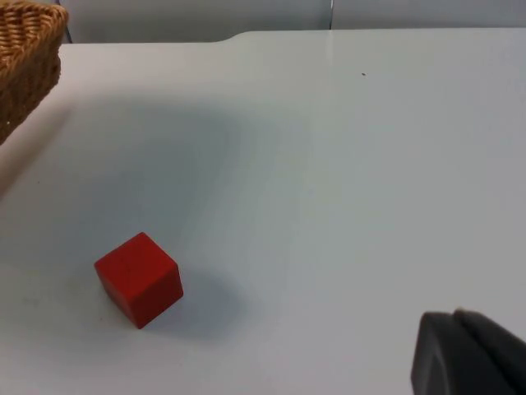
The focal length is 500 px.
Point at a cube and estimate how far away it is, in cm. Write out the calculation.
Location: (139, 279)
Edges: (117, 247), (165, 309)
Size in pixels = sqrt((165 - 117)**2 + (309 - 247)**2) = 78 px
Actual size ~ 7.0 cm
Distance = focal length * actual size / size in pixels = 500 * 7.0 / 78 = 44.9 cm
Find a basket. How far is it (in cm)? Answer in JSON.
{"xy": [25, 57], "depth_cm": 47.1}
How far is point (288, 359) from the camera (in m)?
0.423
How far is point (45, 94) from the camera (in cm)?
53.7
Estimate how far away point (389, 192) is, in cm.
54.7
